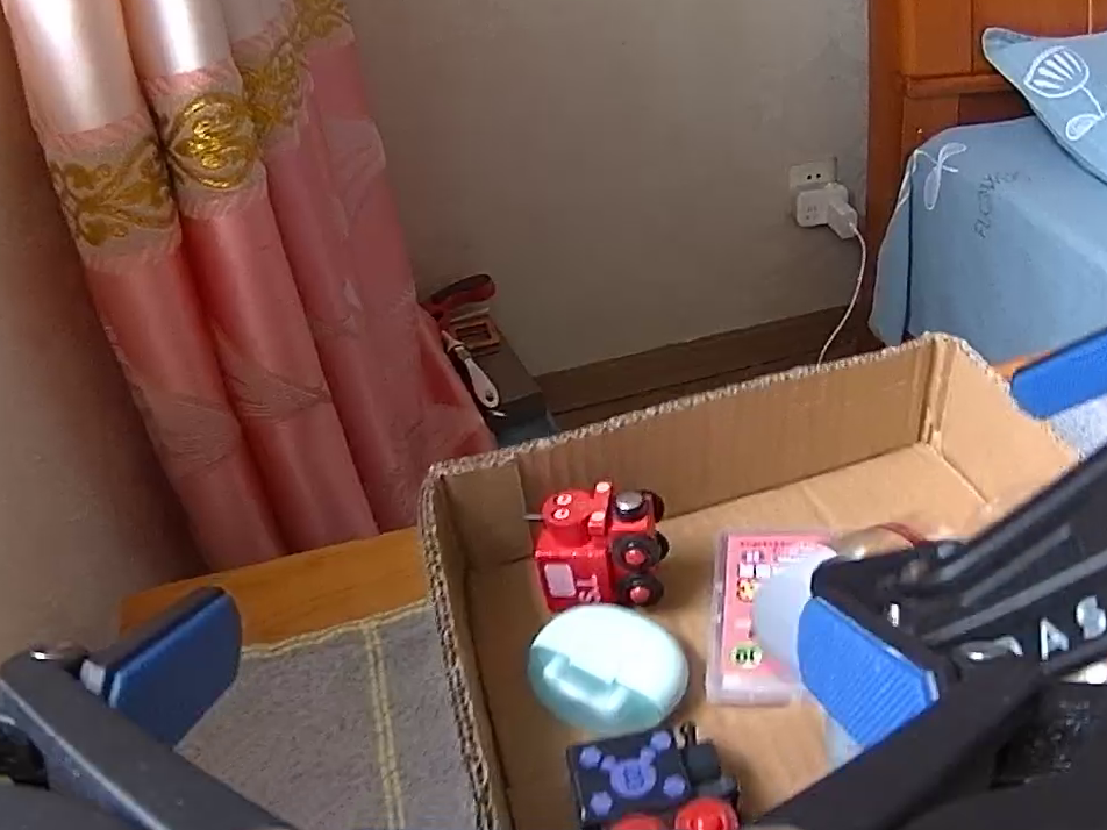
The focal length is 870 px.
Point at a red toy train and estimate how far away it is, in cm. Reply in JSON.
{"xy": [602, 546], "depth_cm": 32.8}
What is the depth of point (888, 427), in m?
0.395
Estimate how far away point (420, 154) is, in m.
1.145
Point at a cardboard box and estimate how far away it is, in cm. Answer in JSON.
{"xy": [913, 436], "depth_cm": 40.3}
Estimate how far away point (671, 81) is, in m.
1.159
